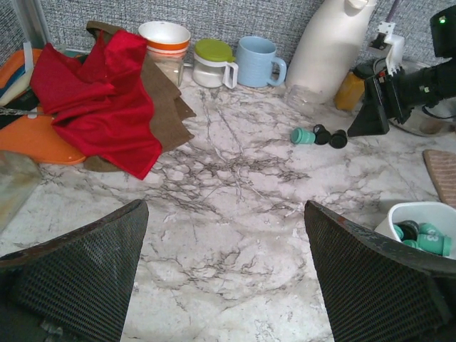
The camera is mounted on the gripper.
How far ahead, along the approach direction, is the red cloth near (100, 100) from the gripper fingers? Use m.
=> roughly 0.327 meters
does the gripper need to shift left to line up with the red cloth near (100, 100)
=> yes
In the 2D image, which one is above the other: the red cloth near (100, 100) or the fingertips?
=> the red cloth near (100, 100)
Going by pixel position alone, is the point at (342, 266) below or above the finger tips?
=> below
